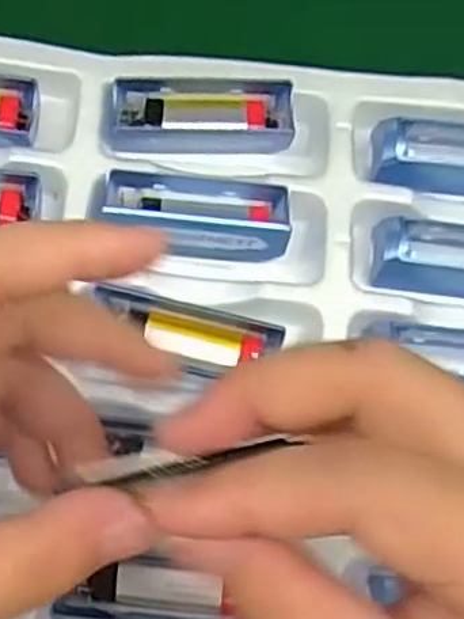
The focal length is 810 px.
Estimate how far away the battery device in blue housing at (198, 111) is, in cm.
36.2
